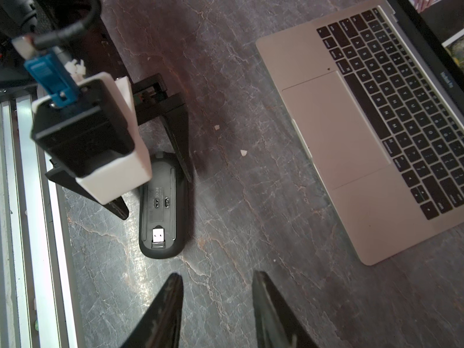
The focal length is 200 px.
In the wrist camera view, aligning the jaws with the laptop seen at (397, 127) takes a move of 236 millimetres to the right and 22 millimetres up.
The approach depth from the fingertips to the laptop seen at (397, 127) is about 194 millimetres.
